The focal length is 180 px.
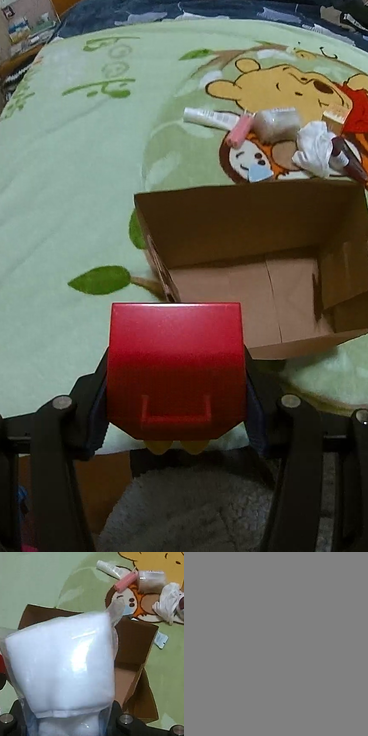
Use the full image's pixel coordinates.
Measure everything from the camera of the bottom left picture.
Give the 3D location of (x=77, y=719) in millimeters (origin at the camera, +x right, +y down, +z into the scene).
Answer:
(-7, 40, 89)

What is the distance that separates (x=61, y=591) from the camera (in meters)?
0.495

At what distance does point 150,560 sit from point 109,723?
56.8cm

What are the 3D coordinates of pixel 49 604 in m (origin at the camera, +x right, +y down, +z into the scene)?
(-0.117, -0.110, 0.480)

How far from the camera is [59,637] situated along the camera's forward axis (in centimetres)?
8.6

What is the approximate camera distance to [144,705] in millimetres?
240

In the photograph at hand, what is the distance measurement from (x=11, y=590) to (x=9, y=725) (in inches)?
20.86

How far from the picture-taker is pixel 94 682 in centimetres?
8.7

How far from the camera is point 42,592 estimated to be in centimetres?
49.8

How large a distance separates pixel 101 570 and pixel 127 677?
32.7 centimetres

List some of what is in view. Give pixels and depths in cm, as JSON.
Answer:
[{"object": "small light-blue sachet", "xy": [161, 639], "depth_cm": 41.1}, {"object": "cardboard box", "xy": [136, 639], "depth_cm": 30.3}]

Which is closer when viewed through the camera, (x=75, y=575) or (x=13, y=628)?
(x=13, y=628)

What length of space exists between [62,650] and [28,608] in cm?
24.1

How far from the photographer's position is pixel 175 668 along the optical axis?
0.386 metres

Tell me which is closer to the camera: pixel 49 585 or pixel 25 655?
pixel 25 655

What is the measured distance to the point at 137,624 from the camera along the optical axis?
0.888 ft

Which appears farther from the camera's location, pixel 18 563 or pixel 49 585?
pixel 18 563

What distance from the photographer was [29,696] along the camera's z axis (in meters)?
0.084
